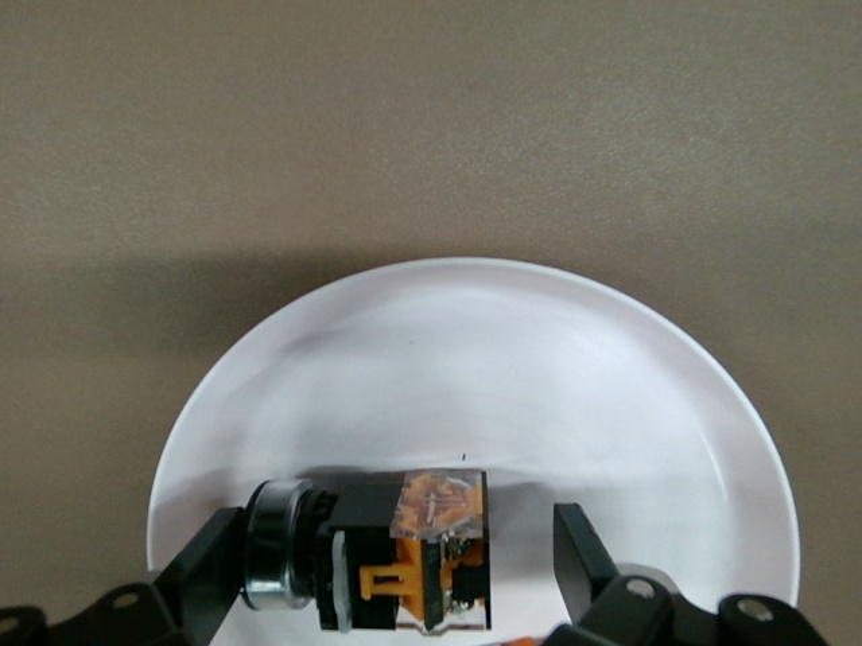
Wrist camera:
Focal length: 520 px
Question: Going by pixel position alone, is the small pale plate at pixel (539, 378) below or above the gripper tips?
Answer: The small pale plate at pixel (539, 378) appears above the gripper tips in the image.

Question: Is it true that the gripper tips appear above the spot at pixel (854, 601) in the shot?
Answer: Yes.

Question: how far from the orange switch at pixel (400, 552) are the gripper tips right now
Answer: About 3.3 centimeters straight-line.

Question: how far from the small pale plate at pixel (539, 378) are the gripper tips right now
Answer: About 6.2 centimeters straight-line.

